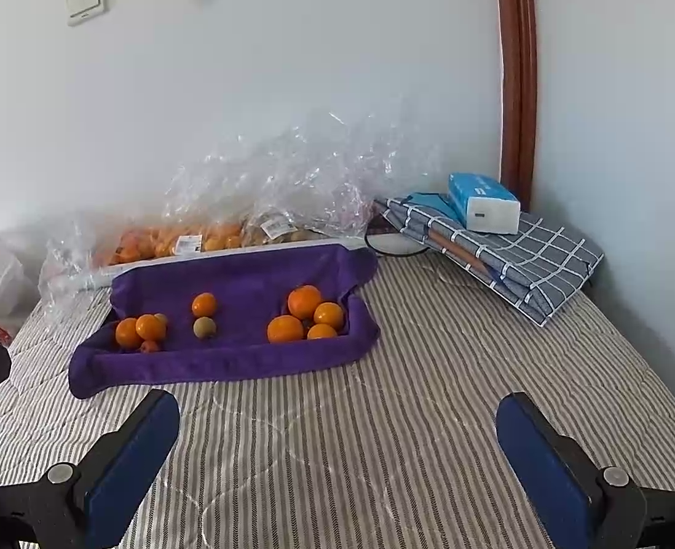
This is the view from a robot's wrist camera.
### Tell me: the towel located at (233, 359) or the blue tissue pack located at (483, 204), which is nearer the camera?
towel

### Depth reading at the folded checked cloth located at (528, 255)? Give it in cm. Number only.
51.2

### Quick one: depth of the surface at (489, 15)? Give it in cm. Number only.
57.2

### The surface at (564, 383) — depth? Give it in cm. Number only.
33.6

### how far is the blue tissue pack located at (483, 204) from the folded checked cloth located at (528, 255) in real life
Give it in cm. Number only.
10.2

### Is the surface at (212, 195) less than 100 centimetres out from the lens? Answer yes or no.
yes

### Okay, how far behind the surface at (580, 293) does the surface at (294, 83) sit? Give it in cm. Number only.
13.8

